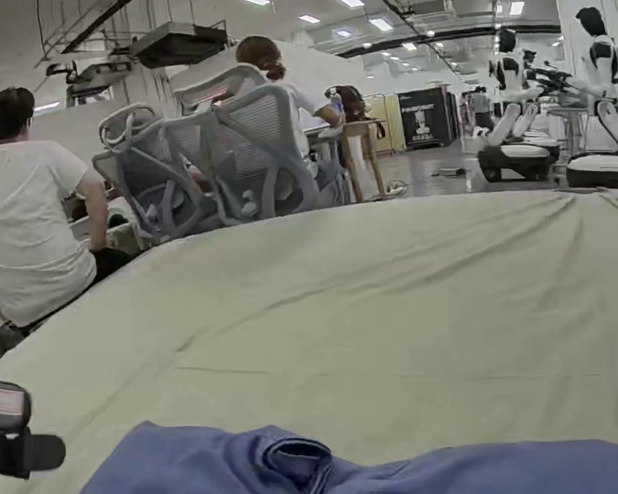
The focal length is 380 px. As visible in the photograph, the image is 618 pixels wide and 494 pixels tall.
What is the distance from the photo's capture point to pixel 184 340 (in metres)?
0.537

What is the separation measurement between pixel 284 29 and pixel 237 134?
23.770 ft

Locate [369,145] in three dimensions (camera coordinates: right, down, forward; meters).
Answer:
(0.377, -0.690, 2.487)

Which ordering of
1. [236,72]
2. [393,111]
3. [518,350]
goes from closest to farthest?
[518,350], [236,72], [393,111]

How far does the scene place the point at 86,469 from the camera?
0.314 meters

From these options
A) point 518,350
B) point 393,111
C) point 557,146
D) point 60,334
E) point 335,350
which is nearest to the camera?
point 518,350

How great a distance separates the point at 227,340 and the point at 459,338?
11.85 inches

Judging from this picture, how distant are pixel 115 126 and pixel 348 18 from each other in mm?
7093

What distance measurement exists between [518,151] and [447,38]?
4.750m

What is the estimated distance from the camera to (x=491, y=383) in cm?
27.9

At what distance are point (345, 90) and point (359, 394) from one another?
2.141m

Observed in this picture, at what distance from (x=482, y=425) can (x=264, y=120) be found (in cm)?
135.0

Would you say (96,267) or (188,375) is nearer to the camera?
(188,375)

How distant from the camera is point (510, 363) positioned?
29.6cm

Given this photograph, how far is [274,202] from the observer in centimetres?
161.7

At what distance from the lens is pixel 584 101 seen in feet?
8.552

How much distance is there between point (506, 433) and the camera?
22.3 centimetres

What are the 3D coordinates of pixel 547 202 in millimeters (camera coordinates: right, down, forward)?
(541, -133, 769)

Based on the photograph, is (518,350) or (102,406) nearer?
(518,350)

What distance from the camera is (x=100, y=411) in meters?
0.414

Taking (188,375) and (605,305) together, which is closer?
(605,305)

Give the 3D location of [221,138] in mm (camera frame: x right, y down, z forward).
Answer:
(-343, -429, 1451)

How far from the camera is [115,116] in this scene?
1656mm
